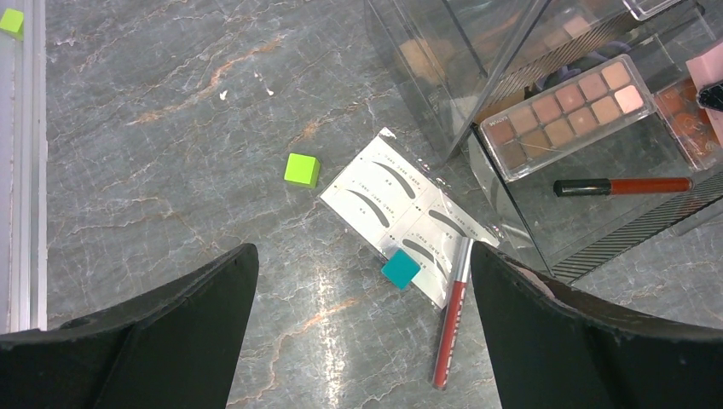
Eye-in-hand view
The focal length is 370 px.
estimated width of the green cube at pixel column 300, row 168: 2.9 cm
the teal cube at pixel column 401, row 267 width across: 2.6 cm
range to the white eyebrow card: 34.7 cm
spatial distance the red pencil at pixel column 450, row 319 to the teal cube at pixel column 401, row 267: 6.3 cm
